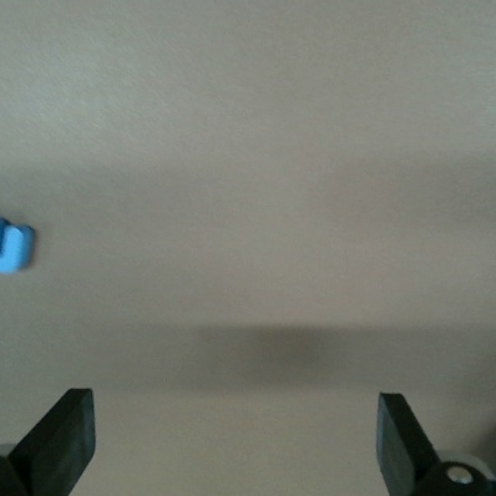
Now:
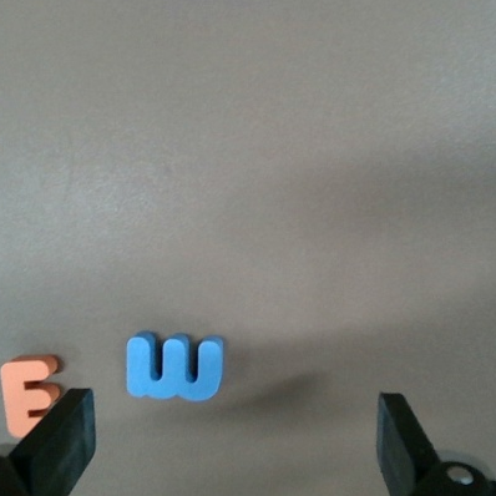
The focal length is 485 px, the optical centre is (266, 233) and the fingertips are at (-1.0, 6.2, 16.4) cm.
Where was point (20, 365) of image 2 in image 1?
out of view
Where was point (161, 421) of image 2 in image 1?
out of view
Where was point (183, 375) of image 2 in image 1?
out of view
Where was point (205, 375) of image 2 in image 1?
[8, 254]
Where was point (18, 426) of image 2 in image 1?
out of view
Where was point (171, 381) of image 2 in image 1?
out of view
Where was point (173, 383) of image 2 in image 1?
out of view
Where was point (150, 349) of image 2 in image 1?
out of view
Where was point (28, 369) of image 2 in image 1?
out of view
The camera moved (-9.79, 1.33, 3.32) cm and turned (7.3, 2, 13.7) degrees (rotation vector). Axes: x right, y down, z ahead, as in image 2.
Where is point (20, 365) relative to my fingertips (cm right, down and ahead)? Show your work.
Match in image 1: out of view, so can't triangulate
Depth by eye ≈ 19.1 cm
Right of the camera ≈ -9.8 cm
Down from the camera ≈ 5.3 cm
Offset = (right, down, depth) - fingertips = (-9.8, 5.3, 19.1) - (-1.0, 6.2, 16.4) = (-8.8, -0.9, 2.7) cm
Between the fingers? no
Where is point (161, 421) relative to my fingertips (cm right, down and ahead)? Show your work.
Match in image 1: out of view, so can't triangulate
Depth by eye ≈ 19.7 cm
Right of the camera = (x - centre x) * depth / focal length = (161 - 266) * 19.7 / 485 = -4.3 cm
Down from the camera = (y - centre y) * depth / focal length = (421 - 233) * 19.7 / 485 = 7.6 cm
Offset = (right, down, depth) - fingertips = (-4.3, 7.6, 19.7) - (-1.0, 6.2, 16.4) = (-3.3, 1.4, 3.3) cm
Between the fingers? no
